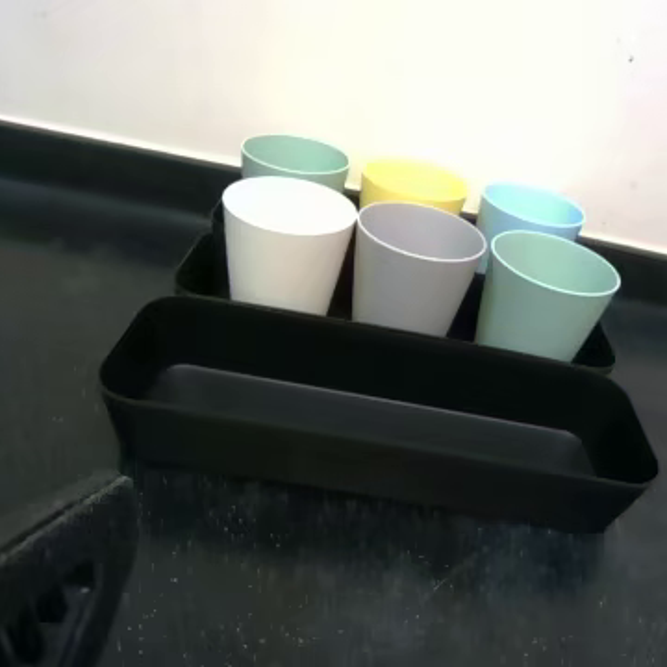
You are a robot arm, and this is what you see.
**Question:** If this photo were flipped vertically, top to bottom, would the blue cup at (554, 215) be on the left or right side of the white cup at (302, 212)? Format: JSON
**Answer:** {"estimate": "right"}

**Question:** If a robot misplaced the yellow cup at (390, 175) onto the blue cup at (554, 215)'s location, which direction in the image fixes it, right or left? Format: JSON
**Answer:** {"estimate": "left"}

